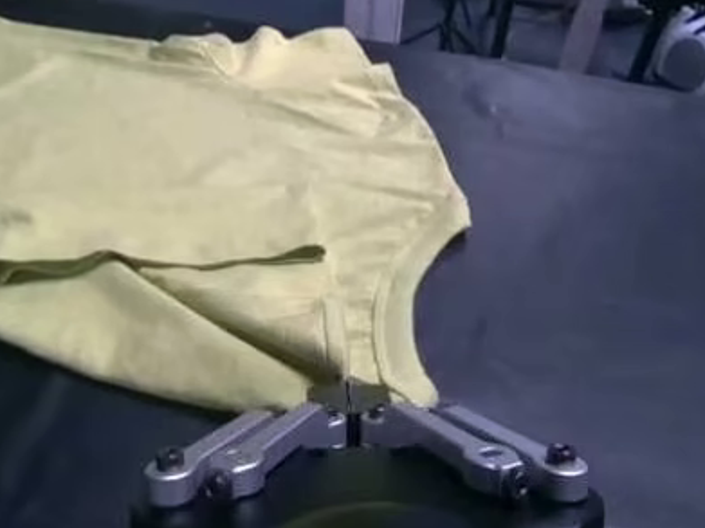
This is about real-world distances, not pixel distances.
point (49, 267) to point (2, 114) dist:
194 mm
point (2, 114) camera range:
416 mm
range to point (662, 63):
2483 mm
